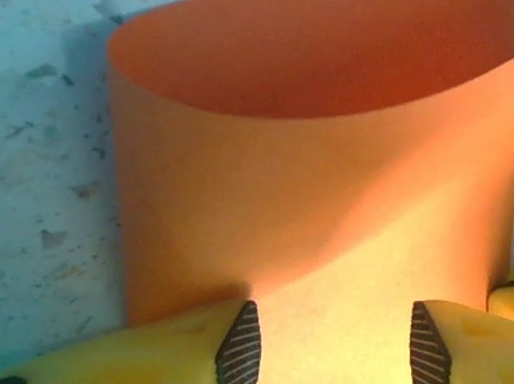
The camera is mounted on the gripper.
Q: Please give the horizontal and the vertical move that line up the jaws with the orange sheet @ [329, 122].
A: 0 cm left, 4 cm up
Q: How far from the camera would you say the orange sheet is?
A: Roughly 8 cm
